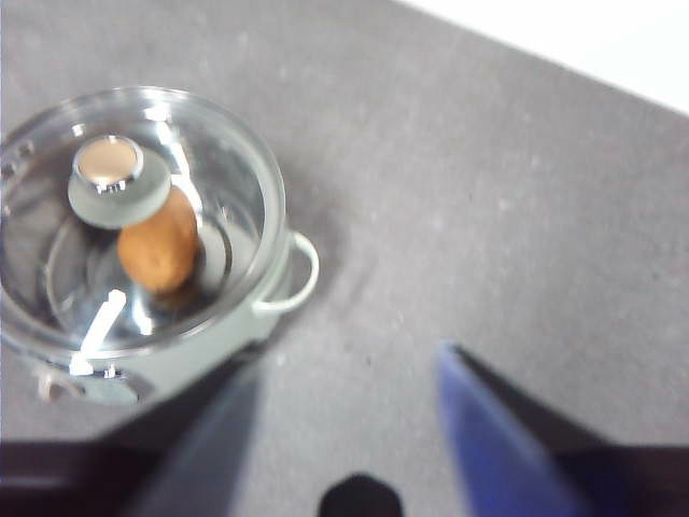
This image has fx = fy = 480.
the potato separation from fingertips: 31.5cm.
